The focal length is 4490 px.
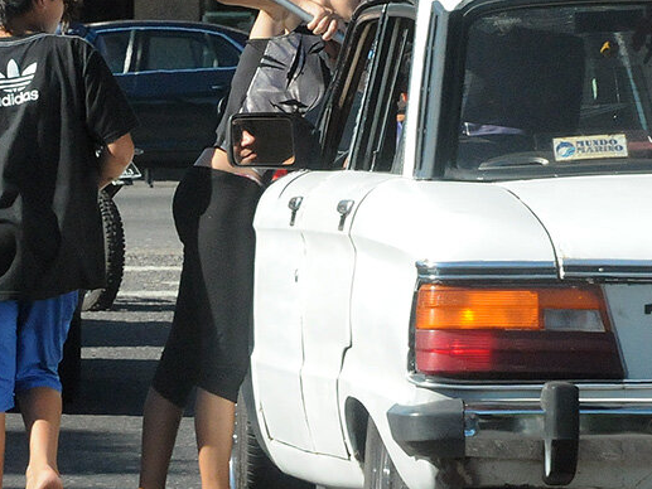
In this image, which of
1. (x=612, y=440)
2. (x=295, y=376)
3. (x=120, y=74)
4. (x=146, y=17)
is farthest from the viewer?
(x=146, y=17)

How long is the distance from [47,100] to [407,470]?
339 cm

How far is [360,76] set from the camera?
12706 mm

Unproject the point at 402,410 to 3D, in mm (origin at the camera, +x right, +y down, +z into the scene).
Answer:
(160, 346, 9348)

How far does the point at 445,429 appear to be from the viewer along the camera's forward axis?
9.16 meters

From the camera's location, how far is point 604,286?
9.25m

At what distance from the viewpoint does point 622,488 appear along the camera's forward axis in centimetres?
936

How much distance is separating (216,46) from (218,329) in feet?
122

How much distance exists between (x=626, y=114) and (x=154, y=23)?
3922 cm

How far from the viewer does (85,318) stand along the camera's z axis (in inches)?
1076

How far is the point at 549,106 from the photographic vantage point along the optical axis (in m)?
10.6

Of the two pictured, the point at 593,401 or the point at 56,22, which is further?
the point at 56,22

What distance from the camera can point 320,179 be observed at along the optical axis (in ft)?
40.2

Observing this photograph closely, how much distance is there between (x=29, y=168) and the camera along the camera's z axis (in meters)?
12.8

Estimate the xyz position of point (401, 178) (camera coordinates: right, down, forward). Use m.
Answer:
(0.18, -0.16, 10.59)

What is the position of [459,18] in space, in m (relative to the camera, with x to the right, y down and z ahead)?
(0.32, -0.54, 10.77)

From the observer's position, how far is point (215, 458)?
13.0 m

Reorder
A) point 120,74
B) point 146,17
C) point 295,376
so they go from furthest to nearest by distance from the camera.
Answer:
point 146,17, point 120,74, point 295,376

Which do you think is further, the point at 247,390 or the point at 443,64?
the point at 247,390

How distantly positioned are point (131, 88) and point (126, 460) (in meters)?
32.0

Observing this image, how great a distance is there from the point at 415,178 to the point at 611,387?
1367 mm

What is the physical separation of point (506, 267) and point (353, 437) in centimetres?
181

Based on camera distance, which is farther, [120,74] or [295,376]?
[120,74]
